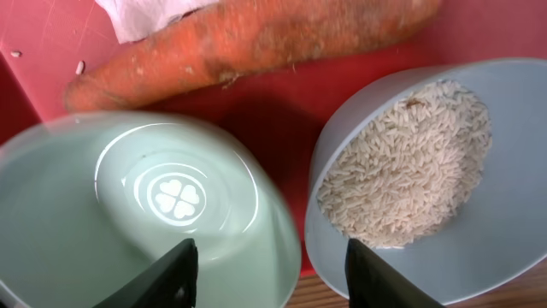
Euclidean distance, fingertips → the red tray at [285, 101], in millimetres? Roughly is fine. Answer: 68 mm
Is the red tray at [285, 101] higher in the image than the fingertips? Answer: yes
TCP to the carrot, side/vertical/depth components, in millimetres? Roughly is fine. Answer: left by 9 mm, then up by 67 mm, then forward by 25 mm
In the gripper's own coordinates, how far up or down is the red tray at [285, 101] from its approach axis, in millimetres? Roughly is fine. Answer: up by 38 mm
